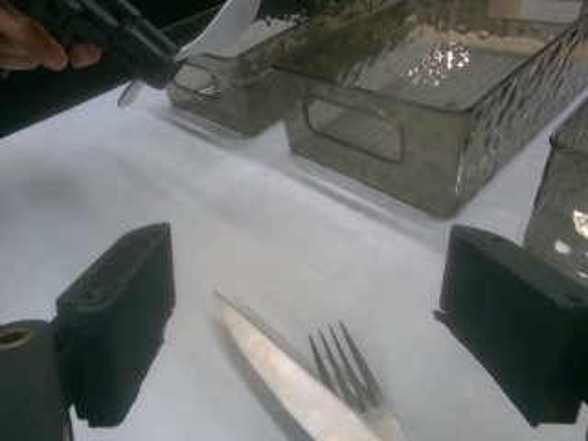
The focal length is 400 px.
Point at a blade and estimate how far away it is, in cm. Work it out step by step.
Pixel: (318, 410)
Endpoints: (274, 392), (299, 364)
Apparent size = √((299 − 274)² + (392 − 364)²) = 38 px
Physical size ≈ 1.7 cm
Depth = focal length × physical size / apparent size = 400 × 1.7 / 38 = 17.9 cm
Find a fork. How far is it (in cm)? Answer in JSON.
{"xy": [359, 394], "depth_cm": 18.2}
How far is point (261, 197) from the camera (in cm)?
30.5
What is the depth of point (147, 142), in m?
0.405
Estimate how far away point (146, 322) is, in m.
0.081
